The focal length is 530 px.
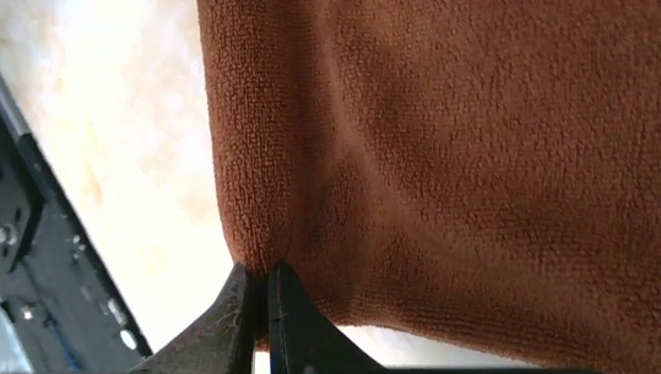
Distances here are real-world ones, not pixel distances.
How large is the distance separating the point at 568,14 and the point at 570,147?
28mm

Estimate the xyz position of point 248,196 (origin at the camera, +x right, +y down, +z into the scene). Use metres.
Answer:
(-0.021, 0.003, 0.136)

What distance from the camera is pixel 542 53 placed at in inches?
4.73

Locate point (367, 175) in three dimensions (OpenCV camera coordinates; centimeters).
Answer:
(0.9, -0.3, 14.3)

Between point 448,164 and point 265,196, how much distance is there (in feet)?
0.152

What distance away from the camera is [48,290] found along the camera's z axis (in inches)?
11.84

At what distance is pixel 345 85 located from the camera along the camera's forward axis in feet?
0.475

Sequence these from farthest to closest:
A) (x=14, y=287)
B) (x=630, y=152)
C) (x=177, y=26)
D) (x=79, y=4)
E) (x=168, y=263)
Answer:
(x=14, y=287)
(x=79, y=4)
(x=168, y=263)
(x=177, y=26)
(x=630, y=152)

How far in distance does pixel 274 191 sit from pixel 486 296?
58 millimetres

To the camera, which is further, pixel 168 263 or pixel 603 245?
pixel 168 263

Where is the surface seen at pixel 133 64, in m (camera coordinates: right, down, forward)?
(-0.088, -0.055, 0.230)

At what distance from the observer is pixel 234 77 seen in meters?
0.138

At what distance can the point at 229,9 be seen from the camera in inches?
5.53

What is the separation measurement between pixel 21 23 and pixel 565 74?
29.6cm

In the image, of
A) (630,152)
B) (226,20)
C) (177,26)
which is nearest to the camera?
(630,152)

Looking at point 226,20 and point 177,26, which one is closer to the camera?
point 226,20

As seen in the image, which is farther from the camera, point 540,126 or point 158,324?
point 158,324

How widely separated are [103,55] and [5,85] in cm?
12.1

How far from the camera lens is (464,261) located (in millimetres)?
133

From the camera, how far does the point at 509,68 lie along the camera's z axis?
0.409 ft

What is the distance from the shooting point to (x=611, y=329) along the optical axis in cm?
11.4

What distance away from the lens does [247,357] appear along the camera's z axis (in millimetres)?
81

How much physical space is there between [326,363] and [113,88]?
20.5cm
